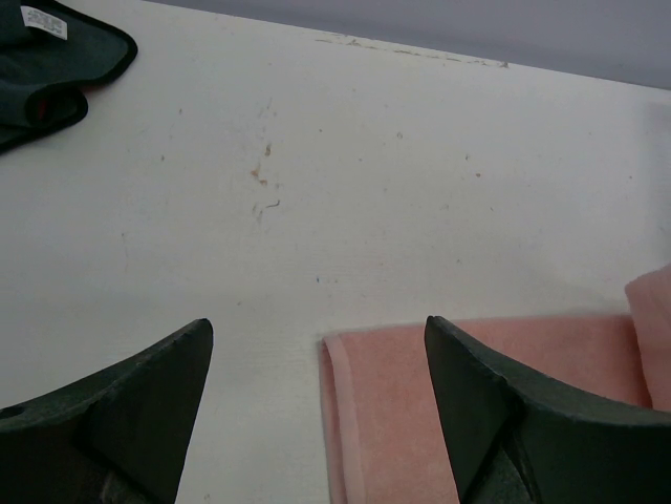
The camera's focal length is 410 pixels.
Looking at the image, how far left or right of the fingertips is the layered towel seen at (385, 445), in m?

right by 0.046 m

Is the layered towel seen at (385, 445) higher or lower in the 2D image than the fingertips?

lower

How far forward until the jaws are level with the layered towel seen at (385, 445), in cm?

3.1 cm

